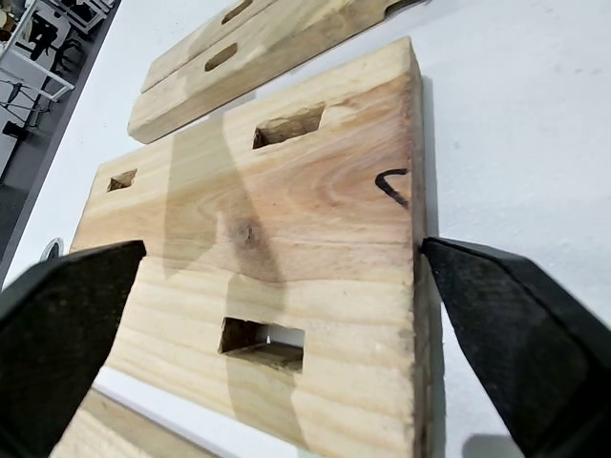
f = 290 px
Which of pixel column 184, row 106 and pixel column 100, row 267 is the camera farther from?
pixel column 184, row 106
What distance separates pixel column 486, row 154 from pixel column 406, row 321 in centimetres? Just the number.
7.1
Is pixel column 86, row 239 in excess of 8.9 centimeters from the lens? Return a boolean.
true
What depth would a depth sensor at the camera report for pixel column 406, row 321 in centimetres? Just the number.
8.1
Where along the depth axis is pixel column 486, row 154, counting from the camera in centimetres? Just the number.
10.6
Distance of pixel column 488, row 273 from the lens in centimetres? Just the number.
6.5
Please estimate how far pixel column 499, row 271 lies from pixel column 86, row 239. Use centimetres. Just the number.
24.2
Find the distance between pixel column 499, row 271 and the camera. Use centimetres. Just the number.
6.2
